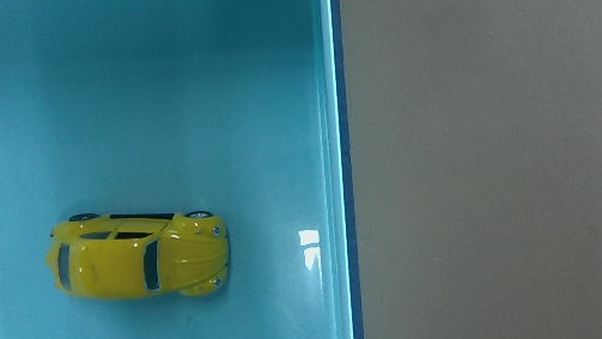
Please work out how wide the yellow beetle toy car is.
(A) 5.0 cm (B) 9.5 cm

(A)

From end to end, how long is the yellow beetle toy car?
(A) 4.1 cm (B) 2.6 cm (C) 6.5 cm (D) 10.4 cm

(D)

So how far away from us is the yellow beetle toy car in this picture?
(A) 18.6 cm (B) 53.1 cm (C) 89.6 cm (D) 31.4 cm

(D)

